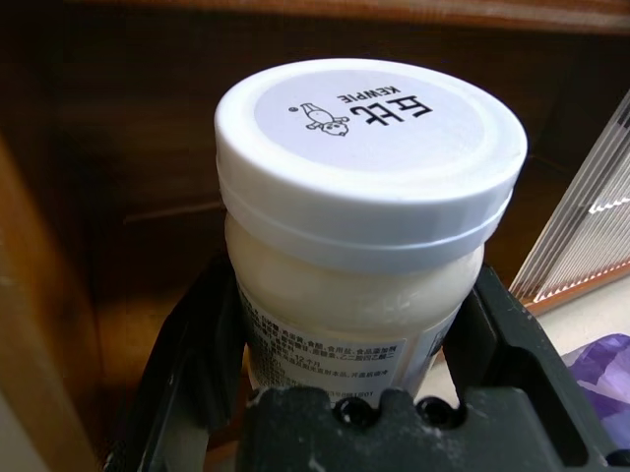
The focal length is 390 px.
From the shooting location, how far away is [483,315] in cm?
7.3

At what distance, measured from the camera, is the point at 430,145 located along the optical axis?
0.207 ft

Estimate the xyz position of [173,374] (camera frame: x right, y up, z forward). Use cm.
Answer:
(-2.4, -2.3, 6.5)

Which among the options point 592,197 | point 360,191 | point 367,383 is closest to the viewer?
point 360,191

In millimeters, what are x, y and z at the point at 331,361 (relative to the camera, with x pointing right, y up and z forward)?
(3, -23, 70)

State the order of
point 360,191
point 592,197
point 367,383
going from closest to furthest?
1. point 360,191
2. point 367,383
3. point 592,197

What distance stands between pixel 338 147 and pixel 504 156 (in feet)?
0.087

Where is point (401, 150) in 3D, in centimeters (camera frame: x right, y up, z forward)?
(1.4, 1.3, 6.1)

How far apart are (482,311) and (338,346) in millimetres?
29

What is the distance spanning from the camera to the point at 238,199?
0.061 meters

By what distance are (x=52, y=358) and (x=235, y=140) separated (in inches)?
2.75

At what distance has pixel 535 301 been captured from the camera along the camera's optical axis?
10.22 inches

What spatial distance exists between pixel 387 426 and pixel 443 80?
2.69 inches

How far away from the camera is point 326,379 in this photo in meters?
0.074

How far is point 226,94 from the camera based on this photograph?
7.1cm

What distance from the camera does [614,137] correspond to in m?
0.226

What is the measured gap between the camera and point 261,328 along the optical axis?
0.243 ft

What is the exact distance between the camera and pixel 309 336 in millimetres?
67

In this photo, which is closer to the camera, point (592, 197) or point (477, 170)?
point (477, 170)

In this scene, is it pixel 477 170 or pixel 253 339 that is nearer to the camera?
pixel 477 170
